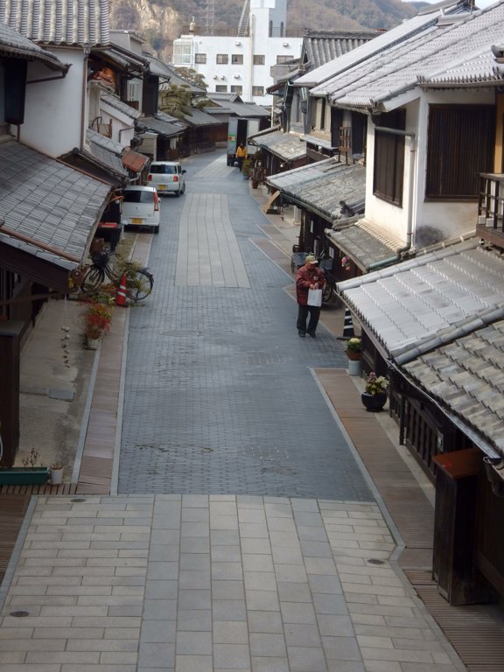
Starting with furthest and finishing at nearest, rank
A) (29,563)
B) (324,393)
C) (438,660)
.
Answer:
(324,393)
(29,563)
(438,660)

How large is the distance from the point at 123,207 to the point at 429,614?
32261 mm

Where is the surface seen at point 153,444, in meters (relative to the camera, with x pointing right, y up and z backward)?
(-1.67, -1.85, -16.48)

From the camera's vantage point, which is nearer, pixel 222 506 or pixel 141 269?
pixel 222 506

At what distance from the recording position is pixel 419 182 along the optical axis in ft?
56.6

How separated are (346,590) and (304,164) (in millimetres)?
31586

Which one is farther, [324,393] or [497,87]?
[324,393]

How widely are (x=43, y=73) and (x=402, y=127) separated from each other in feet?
30.0

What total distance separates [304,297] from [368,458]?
8.90 meters

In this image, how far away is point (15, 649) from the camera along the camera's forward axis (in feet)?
31.3

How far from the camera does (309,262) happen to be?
24641 millimetres

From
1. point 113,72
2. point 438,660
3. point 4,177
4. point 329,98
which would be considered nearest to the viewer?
point 438,660

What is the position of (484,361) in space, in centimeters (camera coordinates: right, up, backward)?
(256, -28, -1069)

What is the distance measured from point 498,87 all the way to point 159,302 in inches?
582

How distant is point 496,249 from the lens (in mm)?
14859

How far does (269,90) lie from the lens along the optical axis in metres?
59.8

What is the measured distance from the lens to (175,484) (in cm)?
1464

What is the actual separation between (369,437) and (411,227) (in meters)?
3.86

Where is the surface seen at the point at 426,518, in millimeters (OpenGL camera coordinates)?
(2445, -2555, -13602)

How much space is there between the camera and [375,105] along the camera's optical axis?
17.3 meters

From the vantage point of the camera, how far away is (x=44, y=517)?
13.0 m

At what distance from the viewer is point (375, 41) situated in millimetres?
35656
